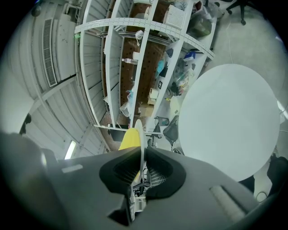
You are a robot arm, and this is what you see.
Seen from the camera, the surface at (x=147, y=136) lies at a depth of 267.7cm.
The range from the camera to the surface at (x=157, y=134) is 215.5cm.
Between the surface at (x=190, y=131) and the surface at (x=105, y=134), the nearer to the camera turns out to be the surface at (x=190, y=131).
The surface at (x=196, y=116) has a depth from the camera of 30.4cm.
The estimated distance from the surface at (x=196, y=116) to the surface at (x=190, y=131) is 8.7cm.
